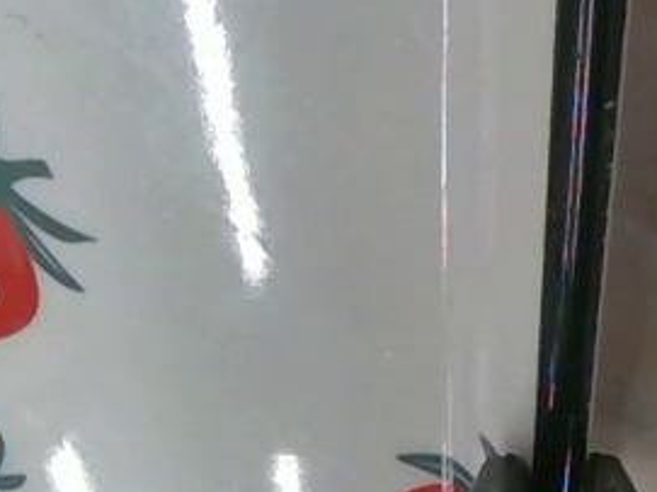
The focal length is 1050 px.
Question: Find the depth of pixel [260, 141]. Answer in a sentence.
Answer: It's 14.6 cm away.

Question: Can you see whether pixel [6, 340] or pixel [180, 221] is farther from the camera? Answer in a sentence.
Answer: Pixel [6, 340] is the more distant one.

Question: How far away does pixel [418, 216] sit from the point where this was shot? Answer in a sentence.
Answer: It's 14.3 cm away.

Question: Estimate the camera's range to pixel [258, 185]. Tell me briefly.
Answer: 15.0 cm or so.

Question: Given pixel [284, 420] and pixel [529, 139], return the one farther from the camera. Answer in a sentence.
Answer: It's pixel [284, 420].

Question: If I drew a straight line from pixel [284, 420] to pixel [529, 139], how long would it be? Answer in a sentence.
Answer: My estimate is 6.4 cm.

